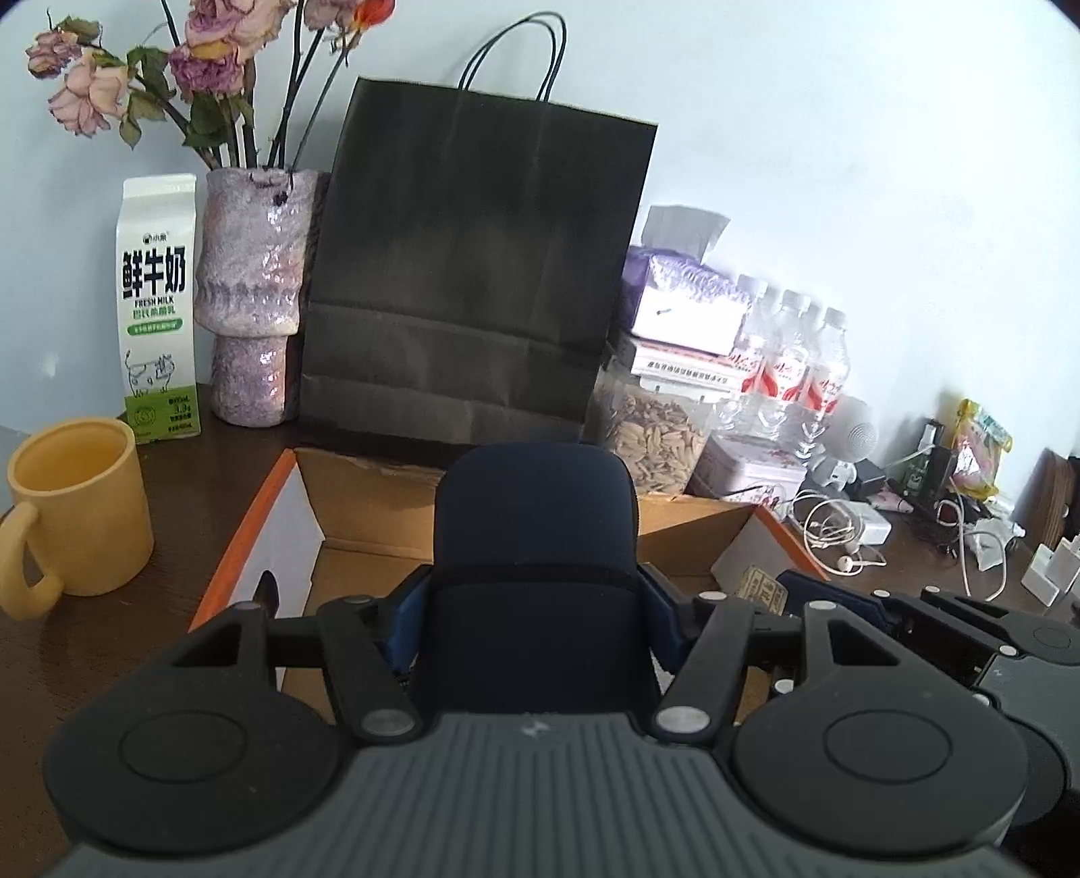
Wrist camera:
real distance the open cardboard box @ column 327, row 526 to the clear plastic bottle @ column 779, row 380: 467 millimetres.
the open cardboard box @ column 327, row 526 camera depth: 306 millimetres.
